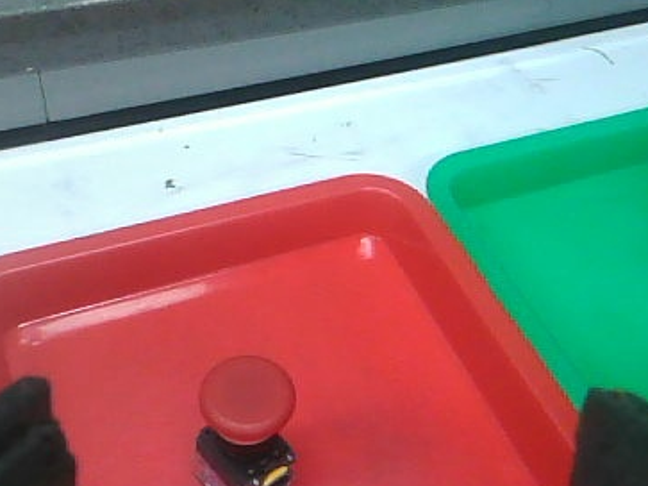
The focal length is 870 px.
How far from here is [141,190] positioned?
532 millimetres

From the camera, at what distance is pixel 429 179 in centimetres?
52.2

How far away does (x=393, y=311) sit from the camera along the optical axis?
18.88 inches

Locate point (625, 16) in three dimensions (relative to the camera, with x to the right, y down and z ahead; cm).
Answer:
(23.9, -17.9, 69.4)

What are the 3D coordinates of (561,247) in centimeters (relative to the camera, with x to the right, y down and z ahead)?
(14.3, 0.3, 52.6)

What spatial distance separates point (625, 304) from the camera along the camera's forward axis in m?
0.498

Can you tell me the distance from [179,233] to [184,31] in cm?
14.1

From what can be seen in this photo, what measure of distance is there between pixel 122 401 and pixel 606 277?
282 mm

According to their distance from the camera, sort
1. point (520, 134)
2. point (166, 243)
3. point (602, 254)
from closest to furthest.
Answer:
point (166, 243)
point (602, 254)
point (520, 134)

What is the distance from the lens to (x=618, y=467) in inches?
3.91

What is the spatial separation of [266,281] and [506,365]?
0.459ft

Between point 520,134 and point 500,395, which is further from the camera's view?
point 520,134

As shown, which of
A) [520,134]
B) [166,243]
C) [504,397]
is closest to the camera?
[504,397]

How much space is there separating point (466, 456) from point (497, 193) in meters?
0.188

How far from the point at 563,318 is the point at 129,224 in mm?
254

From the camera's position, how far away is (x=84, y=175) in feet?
1.761

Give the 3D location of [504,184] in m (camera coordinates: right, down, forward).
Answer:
(0.113, -0.036, 0.548)

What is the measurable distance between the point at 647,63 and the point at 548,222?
0.661 ft

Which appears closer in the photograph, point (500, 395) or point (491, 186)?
point (500, 395)

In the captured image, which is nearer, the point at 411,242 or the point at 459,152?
the point at 411,242

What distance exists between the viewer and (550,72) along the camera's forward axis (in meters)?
0.646

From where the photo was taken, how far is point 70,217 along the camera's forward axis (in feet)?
1.681

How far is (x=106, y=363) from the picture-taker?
0.443 m
